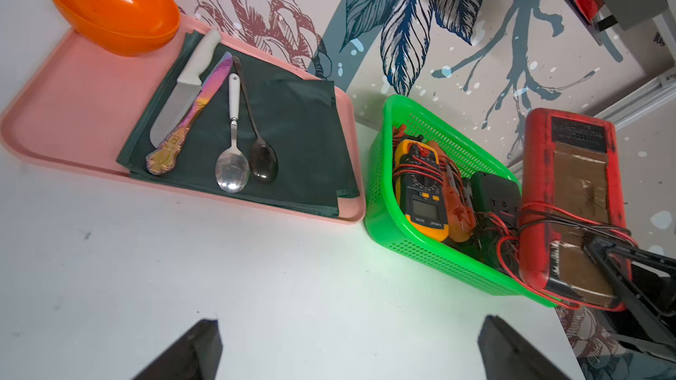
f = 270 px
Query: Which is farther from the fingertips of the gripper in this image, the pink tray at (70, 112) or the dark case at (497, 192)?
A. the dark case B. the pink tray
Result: A
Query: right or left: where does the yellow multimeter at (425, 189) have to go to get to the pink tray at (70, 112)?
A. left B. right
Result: A
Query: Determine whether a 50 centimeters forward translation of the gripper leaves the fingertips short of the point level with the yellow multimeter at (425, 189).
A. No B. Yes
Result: A
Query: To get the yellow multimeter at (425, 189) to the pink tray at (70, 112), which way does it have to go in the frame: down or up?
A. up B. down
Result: A
